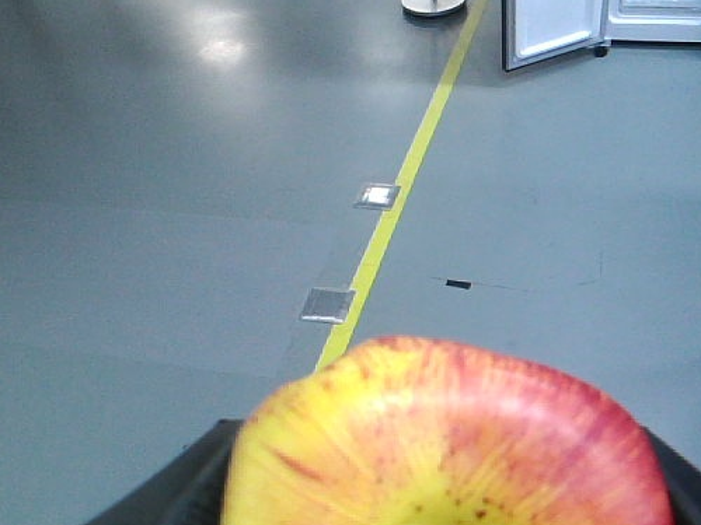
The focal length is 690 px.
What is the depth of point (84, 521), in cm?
139.0
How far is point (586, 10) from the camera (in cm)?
232.2
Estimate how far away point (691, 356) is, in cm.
152.1
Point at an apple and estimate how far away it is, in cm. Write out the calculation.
Position in the image: (445, 506)
Edge pixels: (225, 497), (668, 497)
Apparent size = 668 - 225 = 443 px
Real size: about 5.9 cm
Distance from the camera = focal length * real size / apparent size = 690 * 5.9 / 443 = 9.2 cm
